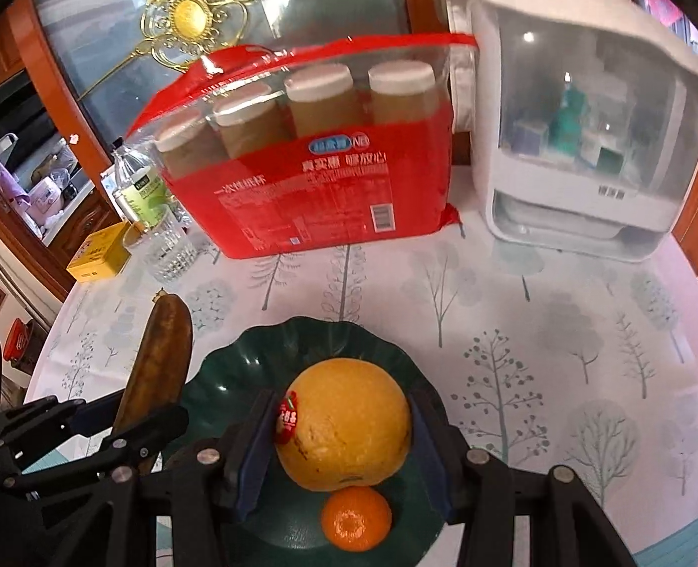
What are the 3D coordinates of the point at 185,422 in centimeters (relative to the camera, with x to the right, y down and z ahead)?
(-8.7, 7.2, 13.3)

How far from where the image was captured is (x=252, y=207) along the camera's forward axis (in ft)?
0.949

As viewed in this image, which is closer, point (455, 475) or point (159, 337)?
point (455, 475)

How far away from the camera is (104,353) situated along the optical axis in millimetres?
324

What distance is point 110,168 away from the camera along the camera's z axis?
0.453 metres

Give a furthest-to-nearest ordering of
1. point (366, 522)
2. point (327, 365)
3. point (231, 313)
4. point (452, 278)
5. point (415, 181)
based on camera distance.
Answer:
point (231, 313), point (452, 278), point (415, 181), point (366, 522), point (327, 365)

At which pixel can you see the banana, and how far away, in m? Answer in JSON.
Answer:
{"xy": [156, 369], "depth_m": 0.133}

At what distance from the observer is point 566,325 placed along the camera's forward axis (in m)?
0.233

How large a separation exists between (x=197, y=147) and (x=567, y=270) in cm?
39.0

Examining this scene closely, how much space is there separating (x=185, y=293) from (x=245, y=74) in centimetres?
27.7

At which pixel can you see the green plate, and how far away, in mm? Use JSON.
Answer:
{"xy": [241, 369], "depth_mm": 252}

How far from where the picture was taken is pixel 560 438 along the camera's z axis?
0.174m

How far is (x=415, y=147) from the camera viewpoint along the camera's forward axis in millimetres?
237

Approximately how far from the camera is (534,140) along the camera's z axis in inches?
9.16

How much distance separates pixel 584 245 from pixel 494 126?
0.182 m

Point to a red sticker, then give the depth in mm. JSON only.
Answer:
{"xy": [288, 418], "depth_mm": 99}

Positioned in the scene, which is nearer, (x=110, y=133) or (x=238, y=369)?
(x=238, y=369)

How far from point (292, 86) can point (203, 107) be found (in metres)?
0.084

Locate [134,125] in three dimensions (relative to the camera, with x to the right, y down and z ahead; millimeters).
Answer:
(-213, -169, 222)

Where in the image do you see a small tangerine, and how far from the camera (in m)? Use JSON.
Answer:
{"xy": [354, 519], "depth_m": 0.143}

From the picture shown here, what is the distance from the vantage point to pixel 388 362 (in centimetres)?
22.7
